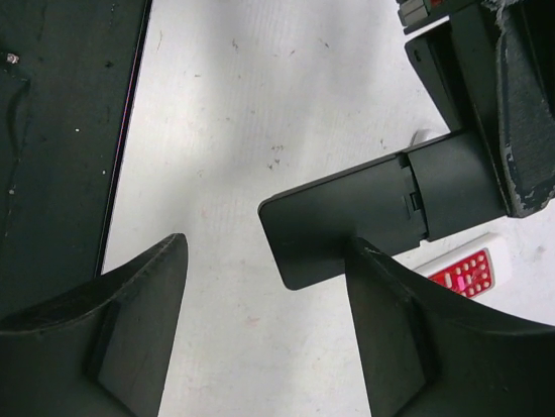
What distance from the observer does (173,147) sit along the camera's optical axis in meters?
0.303

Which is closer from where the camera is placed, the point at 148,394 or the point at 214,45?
the point at 148,394

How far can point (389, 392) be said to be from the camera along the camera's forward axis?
0.324 feet

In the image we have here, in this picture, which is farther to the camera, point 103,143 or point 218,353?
point 218,353

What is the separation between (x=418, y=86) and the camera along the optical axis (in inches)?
14.36

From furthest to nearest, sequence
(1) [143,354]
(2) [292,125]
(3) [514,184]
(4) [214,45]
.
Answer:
1. (2) [292,125]
2. (4) [214,45]
3. (3) [514,184]
4. (1) [143,354]

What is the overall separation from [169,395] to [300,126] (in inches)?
9.69

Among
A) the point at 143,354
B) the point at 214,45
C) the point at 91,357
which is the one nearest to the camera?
the point at 91,357

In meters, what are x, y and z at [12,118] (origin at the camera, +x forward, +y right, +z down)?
(0.265, -0.181, -0.061)

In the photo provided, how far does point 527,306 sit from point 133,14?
48.5 cm

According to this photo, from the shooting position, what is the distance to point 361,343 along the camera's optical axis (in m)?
0.127

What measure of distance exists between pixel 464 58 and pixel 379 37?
0.235 meters

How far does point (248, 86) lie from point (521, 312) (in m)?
0.383

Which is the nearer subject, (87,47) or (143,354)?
(143,354)

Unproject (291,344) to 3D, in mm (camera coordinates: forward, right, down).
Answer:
(356, 12, 121)

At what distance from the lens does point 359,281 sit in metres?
0.129

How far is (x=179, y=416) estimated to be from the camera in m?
0.330

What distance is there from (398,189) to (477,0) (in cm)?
6.5

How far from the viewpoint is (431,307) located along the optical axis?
83 mm

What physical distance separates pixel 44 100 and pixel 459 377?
0.300 m

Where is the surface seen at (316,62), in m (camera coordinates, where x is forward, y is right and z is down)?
(0.331, 0.033, -0.123)

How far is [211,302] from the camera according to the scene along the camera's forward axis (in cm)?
32.8

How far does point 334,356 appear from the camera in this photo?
37.2 centimetres
